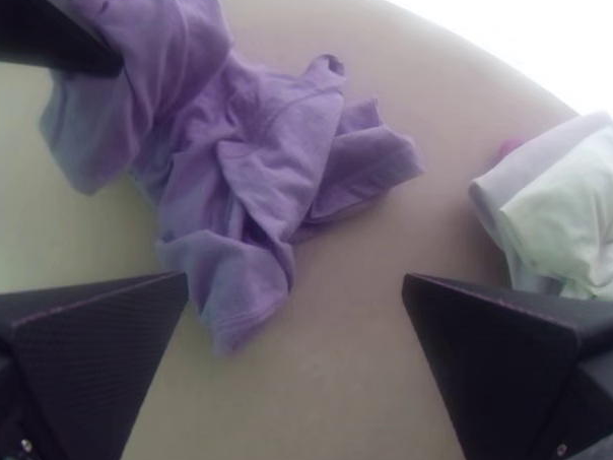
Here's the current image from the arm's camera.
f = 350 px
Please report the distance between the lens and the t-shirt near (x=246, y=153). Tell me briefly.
Approximately 24.1 cm.

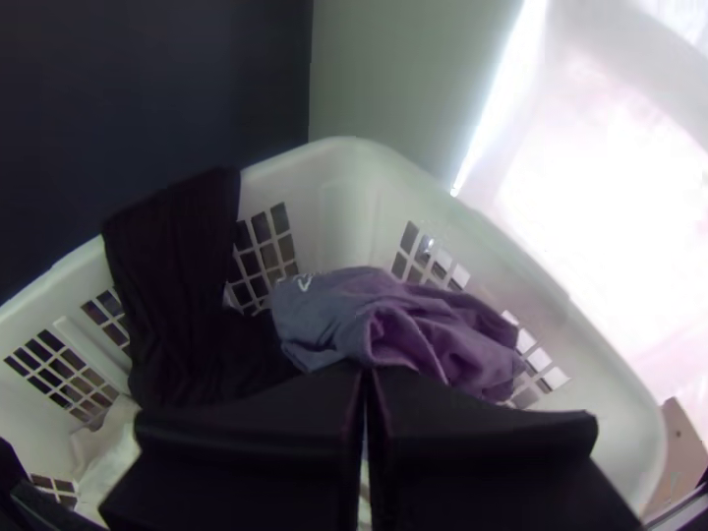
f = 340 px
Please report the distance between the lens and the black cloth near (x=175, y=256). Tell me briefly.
Approximately 25.7 cm.

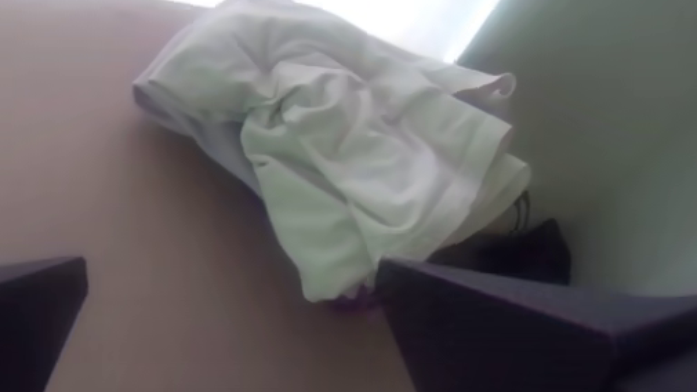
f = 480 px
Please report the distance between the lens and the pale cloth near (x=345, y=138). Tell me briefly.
Approximately 32.6 cm.

